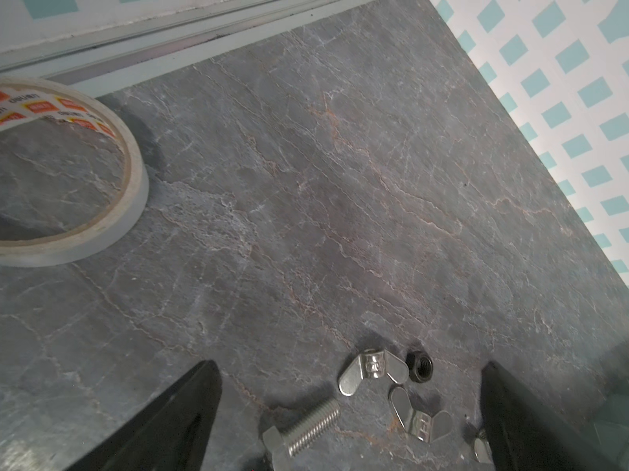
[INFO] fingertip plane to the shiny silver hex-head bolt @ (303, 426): 3 cm
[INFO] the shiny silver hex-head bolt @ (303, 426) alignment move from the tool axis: left: 3 cm; down: 9 cm
